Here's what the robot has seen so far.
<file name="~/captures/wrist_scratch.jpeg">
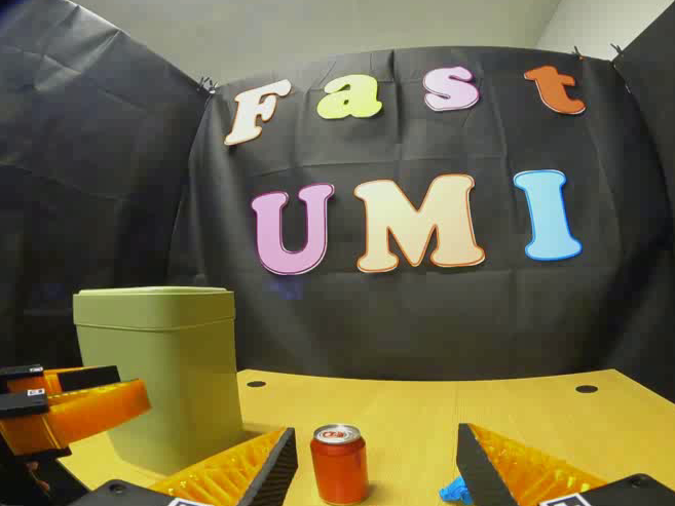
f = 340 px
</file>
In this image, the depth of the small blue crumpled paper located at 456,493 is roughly 24 cm.
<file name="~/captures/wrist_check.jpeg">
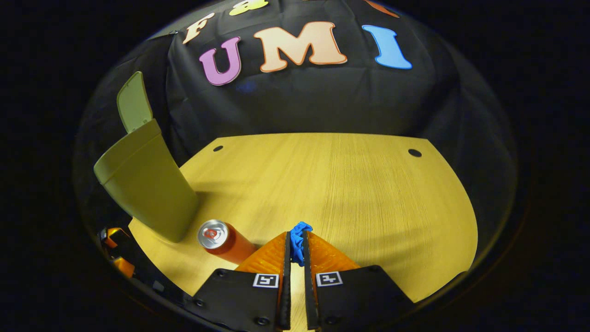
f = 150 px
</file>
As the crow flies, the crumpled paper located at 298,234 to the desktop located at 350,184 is 24 cm.
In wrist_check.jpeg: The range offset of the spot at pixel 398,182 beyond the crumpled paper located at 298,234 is 17 cm.
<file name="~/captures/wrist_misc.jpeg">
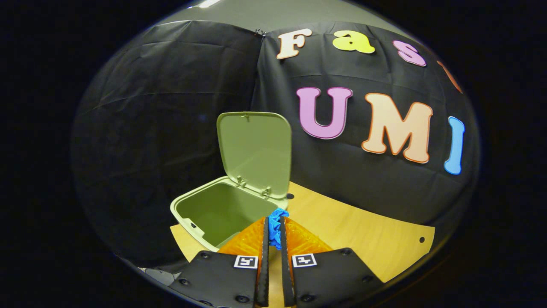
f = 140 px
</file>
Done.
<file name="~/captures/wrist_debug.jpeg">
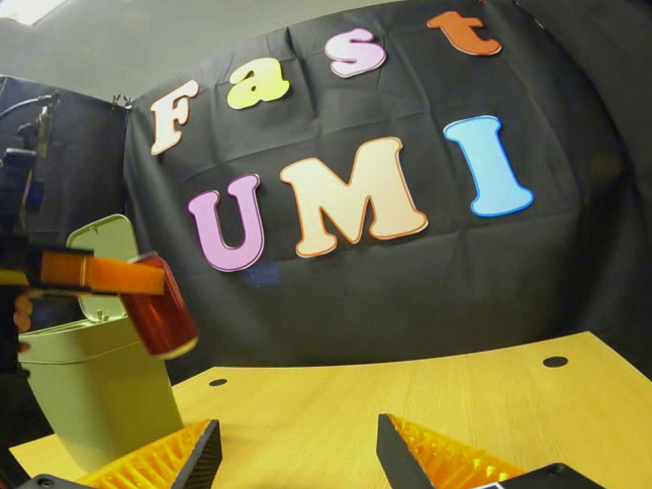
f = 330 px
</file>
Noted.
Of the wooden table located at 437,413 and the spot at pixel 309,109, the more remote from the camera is the spot at pixel 309,109.
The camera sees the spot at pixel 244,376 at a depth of 81 cm.
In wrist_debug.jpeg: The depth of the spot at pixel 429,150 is 78 cm.
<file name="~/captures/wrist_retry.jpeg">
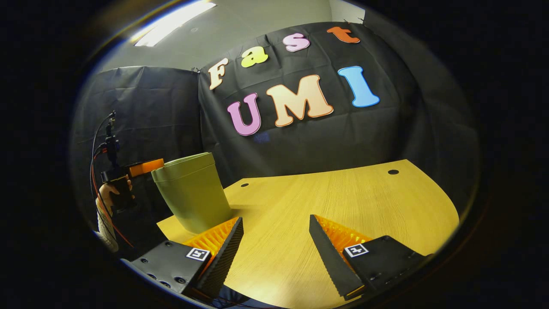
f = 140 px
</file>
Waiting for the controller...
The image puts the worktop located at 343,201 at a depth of 38 cm.
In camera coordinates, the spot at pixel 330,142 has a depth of 69 cm.
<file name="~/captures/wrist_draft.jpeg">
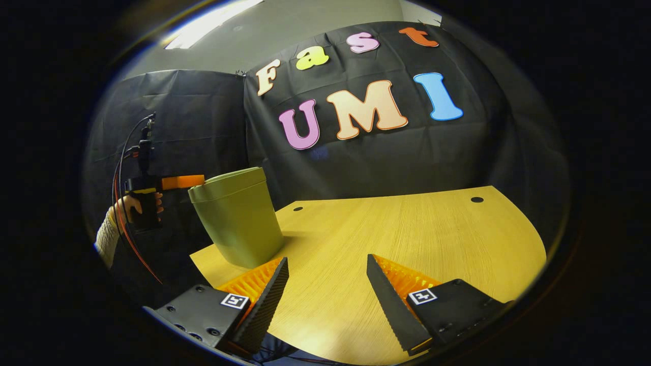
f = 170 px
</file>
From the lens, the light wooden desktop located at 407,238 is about 36 cm away.
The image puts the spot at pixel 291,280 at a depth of 31 cm.
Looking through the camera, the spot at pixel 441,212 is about 42 cm away.
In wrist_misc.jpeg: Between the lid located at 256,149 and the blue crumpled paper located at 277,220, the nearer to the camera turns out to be the blue crumpled paper.
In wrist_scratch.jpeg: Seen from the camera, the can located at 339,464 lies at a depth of 26 cm.
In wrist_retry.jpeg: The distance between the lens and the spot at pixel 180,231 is 40 cm.
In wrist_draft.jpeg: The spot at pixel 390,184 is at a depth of 73 cm.
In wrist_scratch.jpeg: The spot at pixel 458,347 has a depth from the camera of 79 cm.
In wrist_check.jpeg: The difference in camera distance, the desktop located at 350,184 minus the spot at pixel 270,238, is 8 cm.
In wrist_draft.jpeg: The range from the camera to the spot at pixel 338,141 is 79 cm.
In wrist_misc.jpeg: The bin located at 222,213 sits 38 cm from the camera.
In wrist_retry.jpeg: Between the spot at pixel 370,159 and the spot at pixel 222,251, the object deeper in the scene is the spot at pixel 370,159.
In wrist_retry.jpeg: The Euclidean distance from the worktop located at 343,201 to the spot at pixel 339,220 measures 10 cm.
